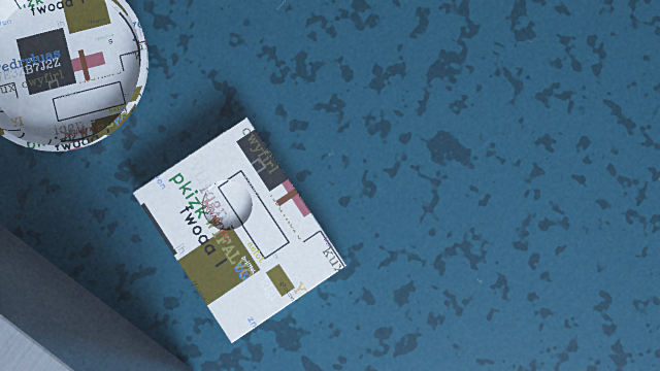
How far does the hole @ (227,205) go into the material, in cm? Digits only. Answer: 0.4
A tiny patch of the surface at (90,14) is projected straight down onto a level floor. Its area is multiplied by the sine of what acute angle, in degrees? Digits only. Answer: 90
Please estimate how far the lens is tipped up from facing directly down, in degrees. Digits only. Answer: 3
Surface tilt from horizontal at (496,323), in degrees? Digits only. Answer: 0
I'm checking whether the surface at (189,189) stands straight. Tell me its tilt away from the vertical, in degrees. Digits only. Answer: 90
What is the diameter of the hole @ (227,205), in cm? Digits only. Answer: 2.6
